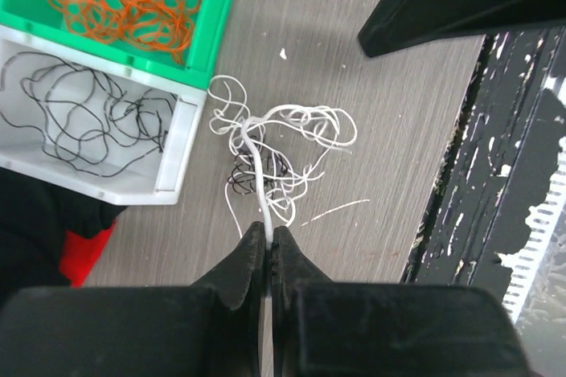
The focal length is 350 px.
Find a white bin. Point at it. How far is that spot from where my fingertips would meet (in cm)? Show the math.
Where the fingertips would meet: pixel (266, 227), depth ≈ 14.9 cm
White bin: pixel (30, 131), depth ≈ 33.6 cm
Forward = object depth − fingertip depth = 33.6 − 14.9 = 18.7 cm
Right of the fingertips ≈ -23.4 cm
Down from the fingertips ≈ -7.1 cm
Straight-line distance = √(forward² + right² + down²) = √(18.7² + (-23.4)² + (-7.1)²) = 30.8 cm
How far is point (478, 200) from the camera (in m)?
0.374
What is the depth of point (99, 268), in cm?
41.4
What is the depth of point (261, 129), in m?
0.371
